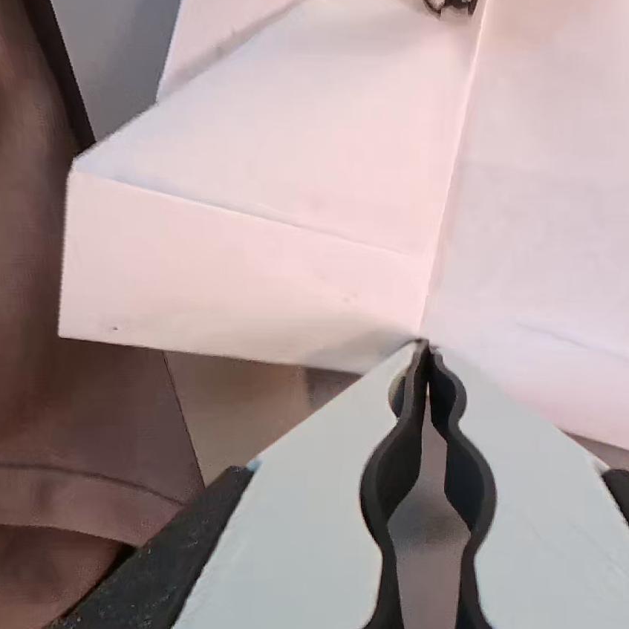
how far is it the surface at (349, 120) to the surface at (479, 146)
Around 3.1 centimetres.
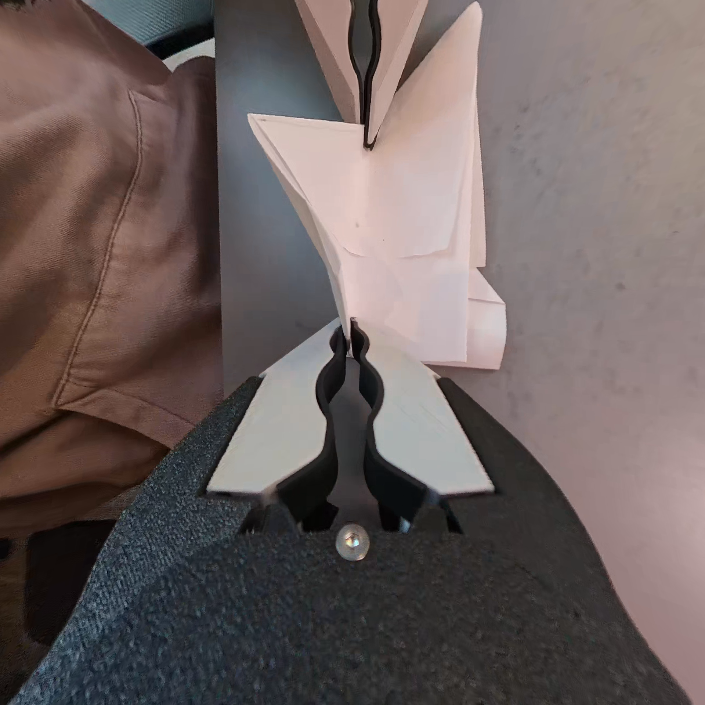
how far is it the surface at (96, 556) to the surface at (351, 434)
Around 26.8 centimetres.
